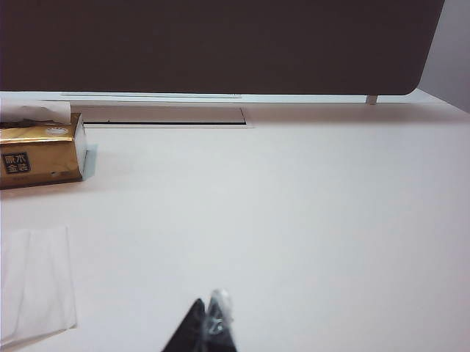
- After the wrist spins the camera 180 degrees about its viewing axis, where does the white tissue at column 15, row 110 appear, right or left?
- right
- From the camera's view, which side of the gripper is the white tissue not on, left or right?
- right
